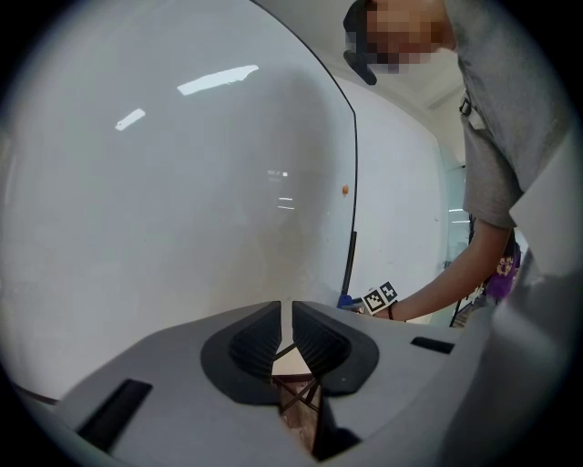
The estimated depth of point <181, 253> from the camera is 12.4 centimetres.
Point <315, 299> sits 34.5 centimetres from the camera.
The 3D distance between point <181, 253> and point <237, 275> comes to 7.8 centimetres.
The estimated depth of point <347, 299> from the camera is 46.5 centimetres.
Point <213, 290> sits 15.3 centimetres from the camera.
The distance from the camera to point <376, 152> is 79.1 centimetres.
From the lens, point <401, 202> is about 80.5 centimetres away.
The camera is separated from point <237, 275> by 17.7 centimetres.
